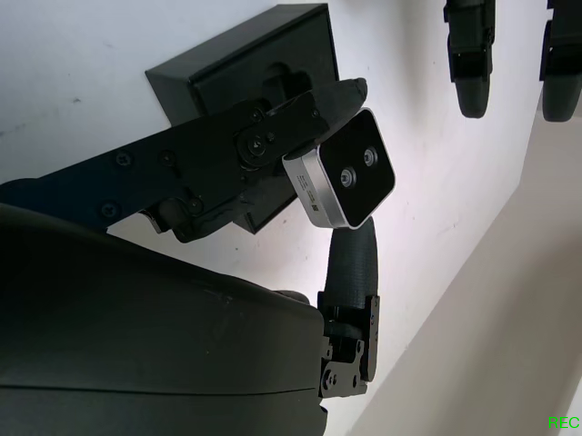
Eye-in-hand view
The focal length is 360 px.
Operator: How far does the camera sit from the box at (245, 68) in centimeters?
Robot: 15.9
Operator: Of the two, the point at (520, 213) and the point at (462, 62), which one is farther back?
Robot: point at (520, 213)
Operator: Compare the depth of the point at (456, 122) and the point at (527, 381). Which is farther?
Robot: point at (527, 381)
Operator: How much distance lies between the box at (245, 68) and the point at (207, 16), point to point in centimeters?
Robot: 4.5
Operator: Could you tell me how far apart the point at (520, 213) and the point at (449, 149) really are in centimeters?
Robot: 41.3
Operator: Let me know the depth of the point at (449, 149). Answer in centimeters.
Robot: 46.3
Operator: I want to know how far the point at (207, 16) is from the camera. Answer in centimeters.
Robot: 17.8
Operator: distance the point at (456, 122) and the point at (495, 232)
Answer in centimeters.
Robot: 38.2
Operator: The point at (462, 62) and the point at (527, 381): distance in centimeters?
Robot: 56.8
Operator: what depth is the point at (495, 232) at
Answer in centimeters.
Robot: 74.0
